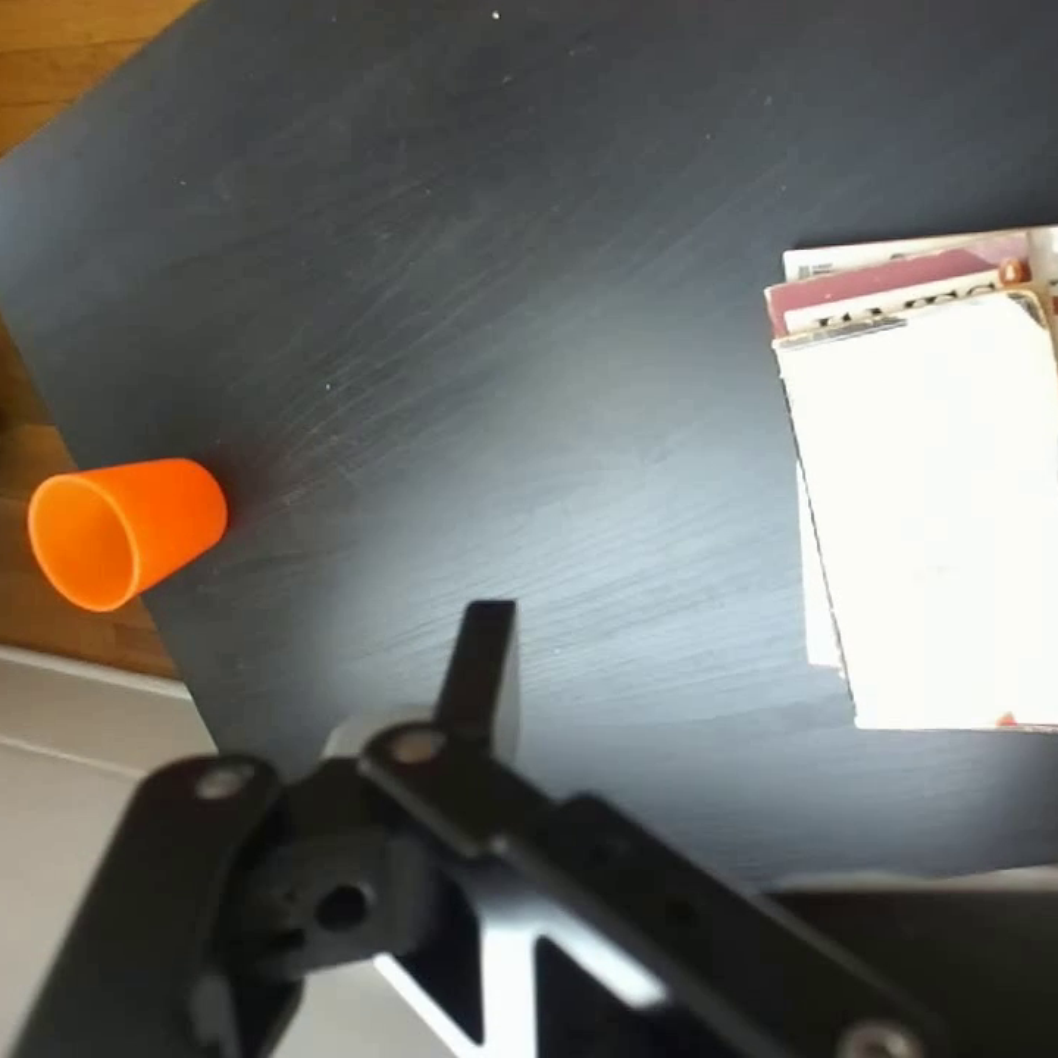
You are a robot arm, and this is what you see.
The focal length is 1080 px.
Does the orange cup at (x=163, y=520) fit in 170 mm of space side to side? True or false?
True
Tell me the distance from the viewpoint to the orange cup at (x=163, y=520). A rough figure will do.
59 cm
